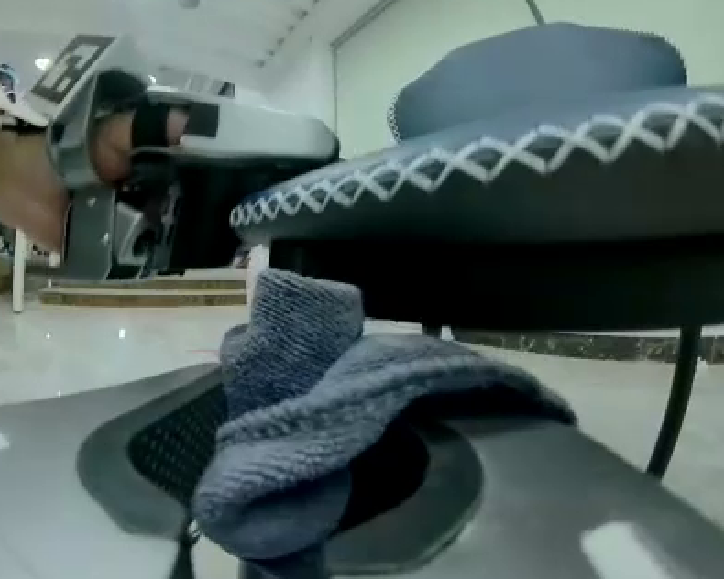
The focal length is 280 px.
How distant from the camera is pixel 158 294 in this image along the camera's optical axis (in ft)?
6.065

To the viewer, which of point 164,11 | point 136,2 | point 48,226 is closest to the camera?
point 48,226

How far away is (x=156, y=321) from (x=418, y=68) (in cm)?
251.6

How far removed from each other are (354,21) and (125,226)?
119.80 inches

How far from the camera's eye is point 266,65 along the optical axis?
2.678 meters

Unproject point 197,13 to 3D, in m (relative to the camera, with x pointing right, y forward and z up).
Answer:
(-1.548, 1.605, 2.810)

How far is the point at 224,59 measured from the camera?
94.26 inches

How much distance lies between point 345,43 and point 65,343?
3.235 metres

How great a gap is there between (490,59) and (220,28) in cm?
332.7

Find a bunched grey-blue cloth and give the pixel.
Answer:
[332,391]

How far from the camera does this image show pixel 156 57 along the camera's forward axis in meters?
1.838

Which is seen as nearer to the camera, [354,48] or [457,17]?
[457,17]

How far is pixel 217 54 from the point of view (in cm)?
229.4

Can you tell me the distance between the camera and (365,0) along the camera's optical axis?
165.4 cm

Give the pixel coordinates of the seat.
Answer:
[675,398]

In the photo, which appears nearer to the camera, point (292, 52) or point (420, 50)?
point (420, 50)

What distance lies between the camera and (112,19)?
1.203 metres

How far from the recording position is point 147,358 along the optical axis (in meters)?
0.869

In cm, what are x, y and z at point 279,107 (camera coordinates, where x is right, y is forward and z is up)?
(-87.3, 262.4, 208.6)
